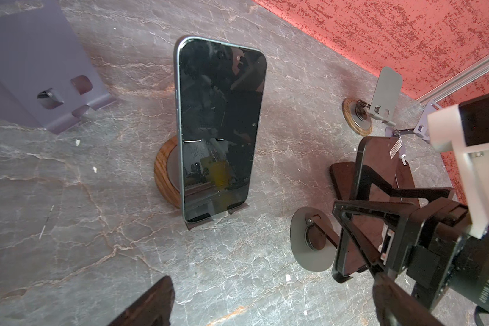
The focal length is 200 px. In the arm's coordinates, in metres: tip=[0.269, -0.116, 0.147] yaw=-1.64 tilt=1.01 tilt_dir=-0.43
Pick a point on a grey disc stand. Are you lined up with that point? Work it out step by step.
Grey disc stand: pixel (312, 241)
Spot straight below the gripper: (203, 282)
Error right in the picture ≈ 0.141 m
Error up in the picture ≈ 0.044 m
Picture right, in the arm's axes = (cos(yaw), sin(yaw)) = (cos(-1.64), sin(-1.64)) = (-0.069, -0.998)
Picture up, in the arm's axes = (-sin(yaw), cos(yaw)) = (0.998, -0.069)
Move = error right * picture right + error up * picture up = 0.141 * (-0.069, -0.998) + 0.044 * (0.998, -0.069) = (0.034, -0.144) m
Goal = tip + move = (0.269, -0.116) + (0.034, -0.144) = (0.303, -0.260) m
Length of the move = sqrt(0.034^2 + (-0.144)^2) = 0.148 m
Lined up (within 0.02 m)? 0.148 >= 0.02, so no
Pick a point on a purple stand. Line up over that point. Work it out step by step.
Purple stand: pixel (36, 71)
Spot straight below the gripper: (203, 282)
Error right in the picture ≈ -0.156 m
Error up in the picture ≈ 0.140 m
Picture right, in the arm's axes = (cos(yaw), sin(yaw)) = (cos(-1.64), sin(-1.64)) = (-0.069, -0.998)
Picture up, in the arm's axes = (-sin(yaw), cos(yaw)) = (0.998, -0.069)
Move = error right * picture right + error up * picture up = -0.156 * (-0.069, -0.998) + 0.140 * (0.998, -0.069) = (0.150, 0.146) m
Goal = tip + move = (0.269, -0.116) + (0.150, 0.146) = (0.419, 0.030) m
Length of the move = sqrt(0.150^2 + 0.146^2) = 0.209 m
Lined up to begin with (within 0.02 m)? 0.209 >= 0.02, so no
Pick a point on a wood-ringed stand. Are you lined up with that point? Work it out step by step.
Wood-ringed stand: pixel (165, 176)
Spot straight below the gripper: (203, 282)
Error right in the picture ≈ -0.054 m
Error up in the picture ≈ 0.094 m
Picture right, in the arm's axes = (cos(yaw), sin(yaw)) = (cos(-1.64), sin(-1.64)) = (-0.069, -0.998)
Picture up, in the arm's axes = (-sin(yaw), cos(yaw)) = (0.998, -0.069)
Move = error right * picture right + error up * picture up = -0.054 * (-0.069, -0.998) + 0.094 * (0.998, -0.069) = (0.098, 0.047) m
Goal = tip + move = (0.269, -0.116) + (0.098, 0.047) = (0.367, -0.069) m
Length of the move = sqrt(0.098^2 + 0.047^2) = 0.109 m
Lined up (within 0.02 m)? 0.109 >= 0.02, so no
